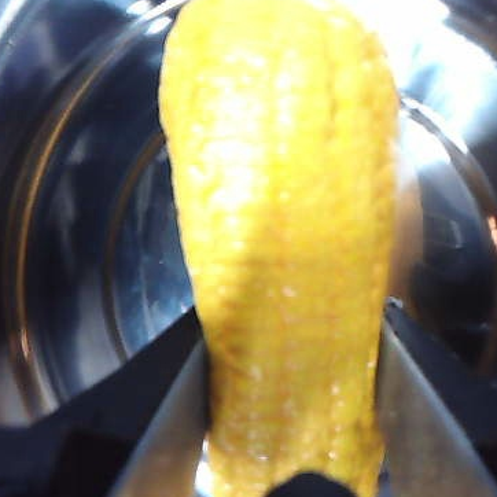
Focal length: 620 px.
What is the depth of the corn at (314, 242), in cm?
11.1
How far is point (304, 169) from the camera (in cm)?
10.0
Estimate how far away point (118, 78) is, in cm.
17.8
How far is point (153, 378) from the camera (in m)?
0.092
